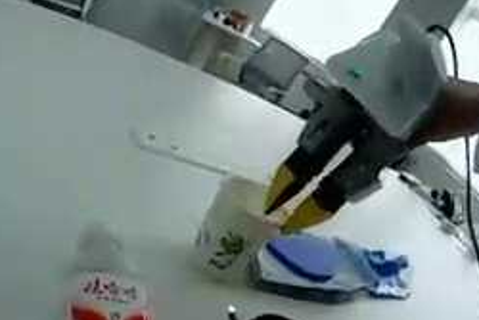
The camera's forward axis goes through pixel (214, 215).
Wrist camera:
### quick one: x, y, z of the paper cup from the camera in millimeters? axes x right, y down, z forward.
(20, 22, 351)

